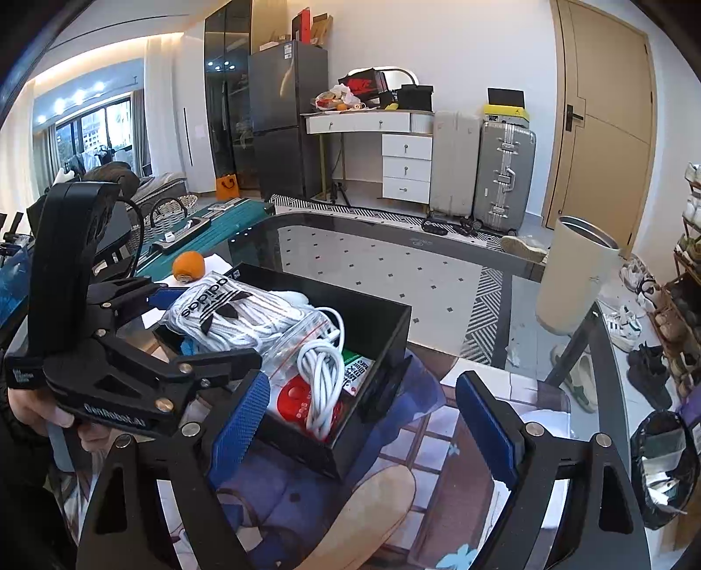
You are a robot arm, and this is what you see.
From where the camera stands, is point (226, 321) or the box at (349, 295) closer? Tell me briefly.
It looks like point (226, 321) is nearer.
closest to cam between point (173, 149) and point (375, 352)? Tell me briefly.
Point (375, 352) is closest.
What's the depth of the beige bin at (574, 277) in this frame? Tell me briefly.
Maybe 0.21 metres.
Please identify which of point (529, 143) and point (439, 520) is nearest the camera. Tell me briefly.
The nearer one is point (439, 520).
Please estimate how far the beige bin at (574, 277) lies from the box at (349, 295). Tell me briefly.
Around 0.23 metres.
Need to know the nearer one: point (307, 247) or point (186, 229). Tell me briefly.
Point (307, 247), I think.
